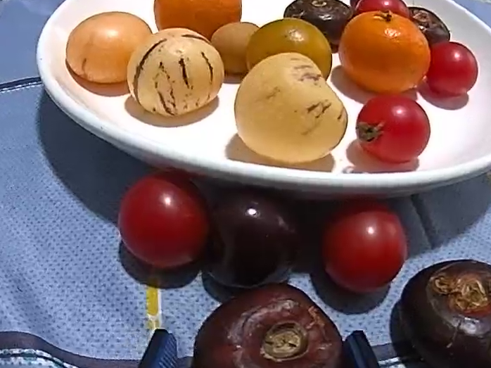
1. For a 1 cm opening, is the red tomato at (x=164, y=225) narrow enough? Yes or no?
no
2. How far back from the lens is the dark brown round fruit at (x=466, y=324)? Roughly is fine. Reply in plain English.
The camera is separated from the dark brown round fruit at (x=466, y=324) by 11 cm.
